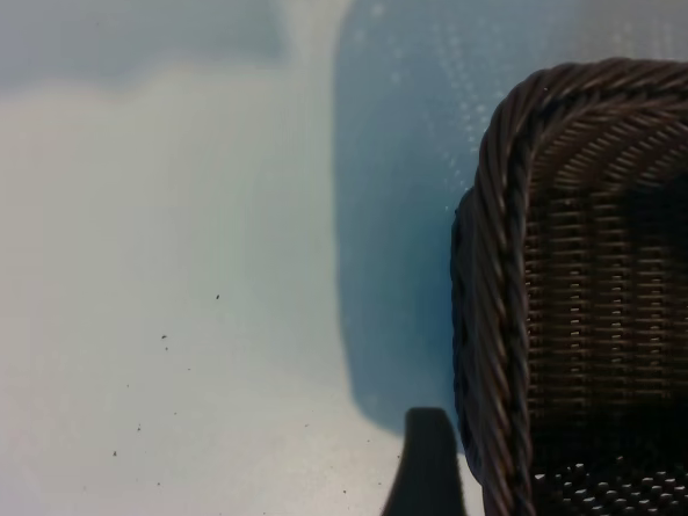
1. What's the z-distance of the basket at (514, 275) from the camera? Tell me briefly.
18.6cm, roughly.
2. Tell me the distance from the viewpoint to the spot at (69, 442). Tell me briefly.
Estimated at 21.7cm.
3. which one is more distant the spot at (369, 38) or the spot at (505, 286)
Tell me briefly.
I'd go with the spot at (369, 38).
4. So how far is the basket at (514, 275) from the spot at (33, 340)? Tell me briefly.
About 16.5cm.
